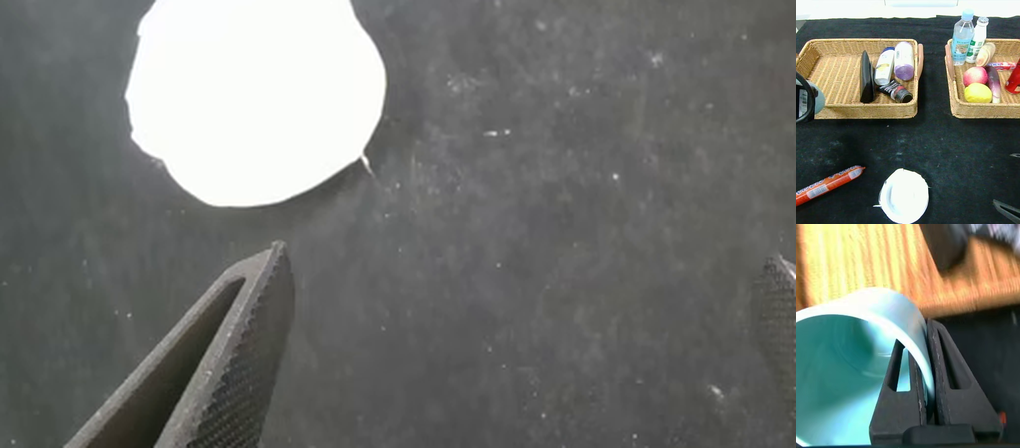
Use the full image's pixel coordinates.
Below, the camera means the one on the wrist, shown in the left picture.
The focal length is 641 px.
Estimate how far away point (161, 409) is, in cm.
9.0
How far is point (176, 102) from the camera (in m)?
0.286
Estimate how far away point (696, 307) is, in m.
0.228
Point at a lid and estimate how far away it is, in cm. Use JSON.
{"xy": [252, 79], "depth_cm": 28.8}
